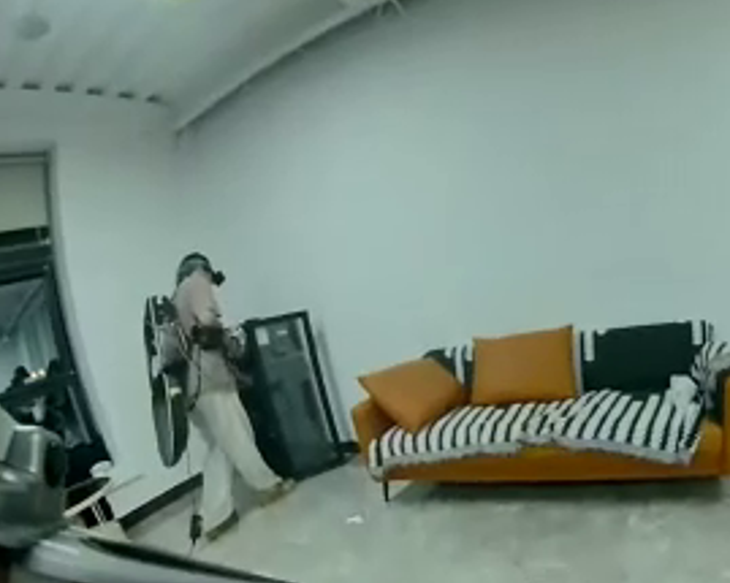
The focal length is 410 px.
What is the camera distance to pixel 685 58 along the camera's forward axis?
4.714 ft

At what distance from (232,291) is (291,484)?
1505 mm

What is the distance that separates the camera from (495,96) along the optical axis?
2009 mm

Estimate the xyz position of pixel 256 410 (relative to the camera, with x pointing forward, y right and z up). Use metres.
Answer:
(2.642, -0.701, -0.705)

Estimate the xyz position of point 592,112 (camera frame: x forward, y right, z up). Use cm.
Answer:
(171.5, 96.3, 89.5)

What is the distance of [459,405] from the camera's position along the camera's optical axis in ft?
6.447

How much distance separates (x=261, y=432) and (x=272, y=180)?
1613 millimetres

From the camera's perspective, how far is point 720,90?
4.415ft

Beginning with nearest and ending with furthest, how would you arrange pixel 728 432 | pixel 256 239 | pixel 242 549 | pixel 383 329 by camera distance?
pixel 728 432 < pixel 242 549 < pixel 383 329 < pixel 256 239

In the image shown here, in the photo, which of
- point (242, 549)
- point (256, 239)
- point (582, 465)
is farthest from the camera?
point (256, 239)

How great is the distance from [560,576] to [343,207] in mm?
2256

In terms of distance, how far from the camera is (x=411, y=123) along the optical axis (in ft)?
7.568

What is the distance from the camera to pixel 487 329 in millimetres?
2112

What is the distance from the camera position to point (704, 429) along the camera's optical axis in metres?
0.964

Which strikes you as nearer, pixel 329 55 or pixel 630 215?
pixel 630 215

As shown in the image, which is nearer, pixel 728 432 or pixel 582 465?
pixel 728 432

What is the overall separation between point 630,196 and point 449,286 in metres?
1.035

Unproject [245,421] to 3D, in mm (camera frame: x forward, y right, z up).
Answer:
(2309, -680, -673)

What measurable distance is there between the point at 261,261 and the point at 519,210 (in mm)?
1836

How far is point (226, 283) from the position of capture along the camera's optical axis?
335.6 cm

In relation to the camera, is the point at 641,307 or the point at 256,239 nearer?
the point at 641,307

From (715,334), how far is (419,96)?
76.98 inches

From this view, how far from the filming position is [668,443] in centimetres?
101.3
